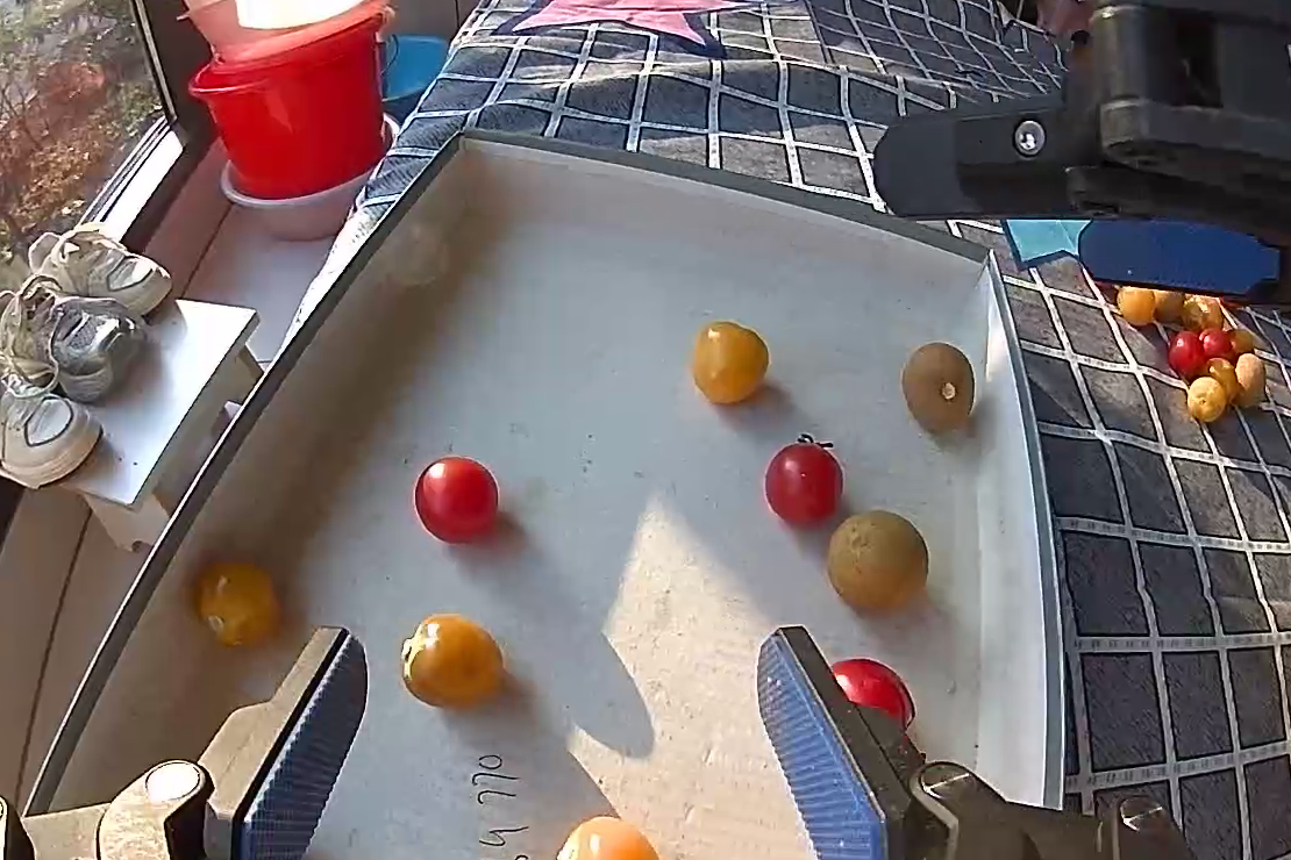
> If a claw at its widest opening fit the yellow fruit near 730,357 with no room to spare, could it pick up the red bucket near 298,115?
no
> If the photo is trimmed a little at a time from the top, which of the yellow fruit near 730,357 or the brown fruit near 874,561 gets cut off first?
the yellow fruit
> Is a small cleared corner of the counter enough for the red bucket near 298,115 if it's enough for the yellow fruit near 730,357?
no
> If a grasp were aimed at the exact centre of this view, on which side of the gripper would the red bucket near 298,115 be, right or left?
left
> Which way should the brown fruit near 874,561 slide to reach the nearer side edge of the photo, right or left?
right
